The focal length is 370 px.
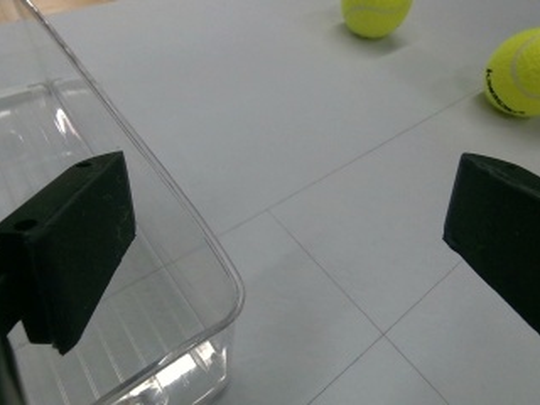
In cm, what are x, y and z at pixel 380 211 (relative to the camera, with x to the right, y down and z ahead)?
(6.7, 0.6, 22.3)

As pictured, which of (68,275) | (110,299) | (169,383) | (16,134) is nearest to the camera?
(68,275)

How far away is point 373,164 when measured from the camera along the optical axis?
250 millimetres

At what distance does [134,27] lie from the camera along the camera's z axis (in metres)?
0.337

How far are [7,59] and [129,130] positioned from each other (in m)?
0.190

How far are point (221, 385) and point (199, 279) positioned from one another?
0.051 m

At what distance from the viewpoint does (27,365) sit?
5.89 inches

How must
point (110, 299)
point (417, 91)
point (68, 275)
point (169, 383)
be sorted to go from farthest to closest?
point (417, 91) → point (110, 299) → point (169, 383) → point (68, 275)

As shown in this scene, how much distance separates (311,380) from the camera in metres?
0.158

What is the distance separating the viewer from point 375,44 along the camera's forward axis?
359 mm

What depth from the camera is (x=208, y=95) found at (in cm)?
27.8

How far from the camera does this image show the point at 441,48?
37.2 centimetres

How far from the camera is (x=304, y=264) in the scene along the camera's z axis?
19.4cm

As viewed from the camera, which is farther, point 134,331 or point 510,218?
point 134,331

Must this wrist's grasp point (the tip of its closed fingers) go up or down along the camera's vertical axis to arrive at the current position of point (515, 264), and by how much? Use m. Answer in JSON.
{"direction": "down", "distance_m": 0.017}

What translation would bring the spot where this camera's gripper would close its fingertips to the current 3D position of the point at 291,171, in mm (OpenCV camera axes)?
(10, -15, 129)

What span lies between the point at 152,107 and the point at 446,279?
220 mm

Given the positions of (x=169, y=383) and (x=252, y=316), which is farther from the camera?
(x=252, y=316)

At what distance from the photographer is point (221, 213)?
0.685 feet

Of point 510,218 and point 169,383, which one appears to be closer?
point 510,218

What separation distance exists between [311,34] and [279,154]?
178 millimetres

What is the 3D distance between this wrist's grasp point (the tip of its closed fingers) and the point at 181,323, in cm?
9.5

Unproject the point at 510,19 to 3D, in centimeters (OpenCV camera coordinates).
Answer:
(28.9, -22.0, 44.0)

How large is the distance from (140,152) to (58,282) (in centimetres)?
7.7

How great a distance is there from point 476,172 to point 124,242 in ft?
0.286

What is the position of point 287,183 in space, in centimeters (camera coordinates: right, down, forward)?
(1.1, -1.2, 23.0)

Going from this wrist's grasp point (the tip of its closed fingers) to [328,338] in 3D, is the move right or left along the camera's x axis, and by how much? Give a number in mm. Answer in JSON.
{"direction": "right", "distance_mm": 23}
